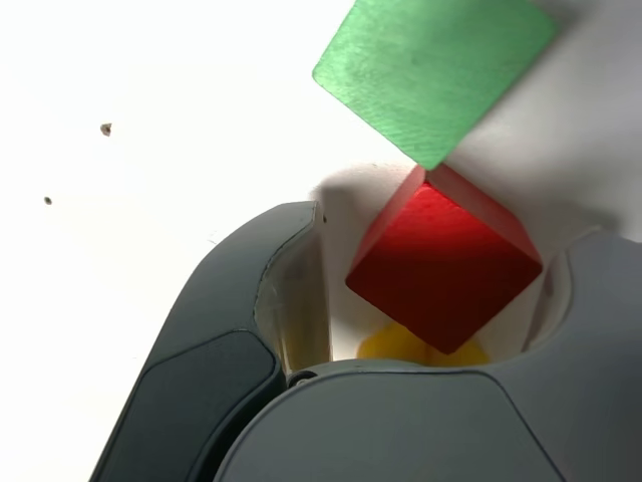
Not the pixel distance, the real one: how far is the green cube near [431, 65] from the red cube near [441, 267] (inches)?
2.1 inches
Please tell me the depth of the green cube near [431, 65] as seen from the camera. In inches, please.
3.7 inches
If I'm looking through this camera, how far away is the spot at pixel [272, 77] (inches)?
5.5 inches
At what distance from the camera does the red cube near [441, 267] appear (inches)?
4.4 inches
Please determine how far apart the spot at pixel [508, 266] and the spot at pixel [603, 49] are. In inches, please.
2.7 inches
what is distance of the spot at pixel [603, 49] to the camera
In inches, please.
4.4 inches
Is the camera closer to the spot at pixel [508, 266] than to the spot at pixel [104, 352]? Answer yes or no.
yes
